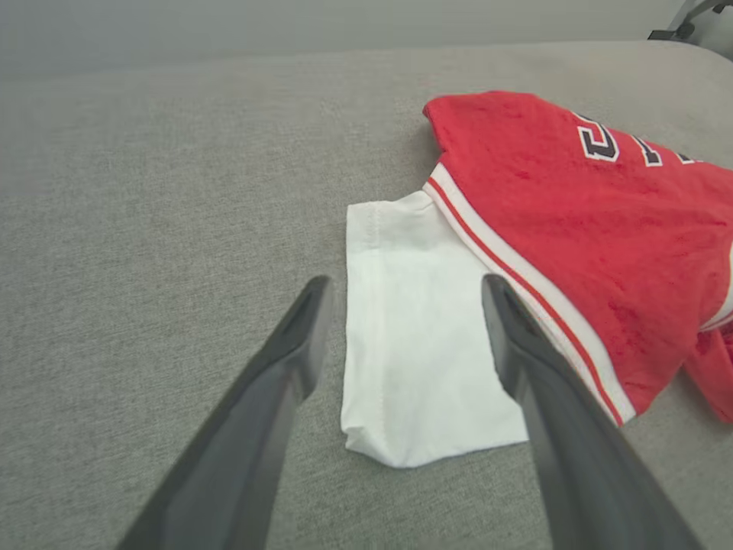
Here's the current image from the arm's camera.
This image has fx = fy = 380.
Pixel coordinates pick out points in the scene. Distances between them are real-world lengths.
Compute the norm of the vector from point (318, 297) to point (98, 127).
22.6cm

I'm trying to figure out if point (180, 140) or point (214, 327) is closer to the camera. Which?
Point (214, 327)

Determine whether point (98, 127) or point (578, 305) is closer to the camera.
Point (578, 305)

Along the viewing direction, how far away is point (195, 245)?
19.0cm

please estimate depth for point (318, 297)
9.8cm

